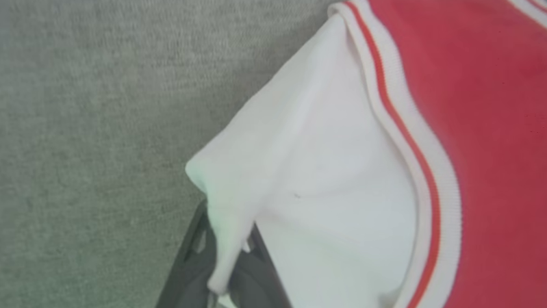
depth reading for point (x=388, y=78) (centimeters) = 15.6
direct distance point (x=155, y=211)–point (x=80, y=257) (centimeters) = 3.0
point (x=155, y=211) depth estimate (centimeters) = 12.1
point (x=80, y=257) depth (from camera) (centimeters) = 11.1
point (x=119, y=118) z-depth (centimeters) = 11.8
shallower of point (x=93, y=137) and point (x=348, y=12) = point (x=93, y=137)
point (x=185, y=29) depth estimate (centimeters) = 12.9
estimated 3D distance, point (x=348, y=12) to point (x=119, y=118) (centimeters) = 10.5
